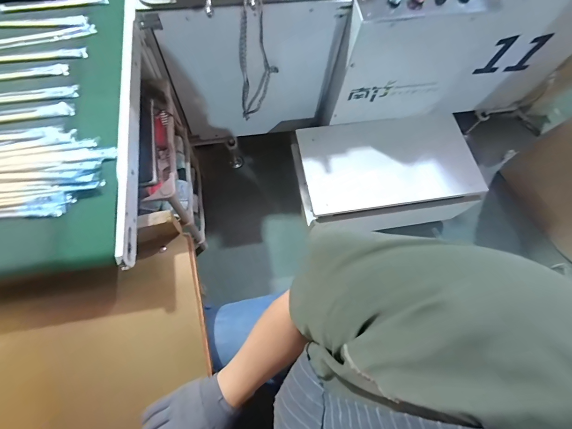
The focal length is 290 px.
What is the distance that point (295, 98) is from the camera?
1.013 metres

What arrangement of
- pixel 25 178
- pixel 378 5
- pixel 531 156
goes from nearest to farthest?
pixel 25 178, pixel 378 5, pixel 531 156

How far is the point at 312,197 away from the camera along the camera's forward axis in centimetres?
90.9

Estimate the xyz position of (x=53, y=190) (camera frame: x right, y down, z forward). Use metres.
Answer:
(-0.357, -0.037, 0.437)

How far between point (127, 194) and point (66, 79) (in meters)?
0.268

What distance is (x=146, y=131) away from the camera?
59.6 cm

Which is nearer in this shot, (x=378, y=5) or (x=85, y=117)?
(x=85, y=117)

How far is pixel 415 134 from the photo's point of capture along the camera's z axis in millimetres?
997

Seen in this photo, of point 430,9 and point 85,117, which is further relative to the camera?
point 430,9

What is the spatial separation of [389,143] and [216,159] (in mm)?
655

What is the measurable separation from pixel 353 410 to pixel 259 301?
0.411m

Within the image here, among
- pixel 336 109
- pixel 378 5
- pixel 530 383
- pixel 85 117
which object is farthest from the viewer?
pixel 336 109

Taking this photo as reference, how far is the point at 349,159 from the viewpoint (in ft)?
3.136

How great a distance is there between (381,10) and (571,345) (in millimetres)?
764

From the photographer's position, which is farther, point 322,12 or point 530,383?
point 322,12

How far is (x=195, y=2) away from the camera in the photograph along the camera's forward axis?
0.610m

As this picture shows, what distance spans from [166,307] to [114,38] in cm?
53.8

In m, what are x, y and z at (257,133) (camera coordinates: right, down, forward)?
(-0.108, -0.310, 1.091)

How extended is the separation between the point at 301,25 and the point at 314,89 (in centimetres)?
21.9

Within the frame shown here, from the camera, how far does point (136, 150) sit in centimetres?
52.7

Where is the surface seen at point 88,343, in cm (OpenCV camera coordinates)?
(-40.0, 25.9, 59.5)

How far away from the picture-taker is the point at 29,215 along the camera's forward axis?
424mm

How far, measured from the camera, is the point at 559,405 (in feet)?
0.410
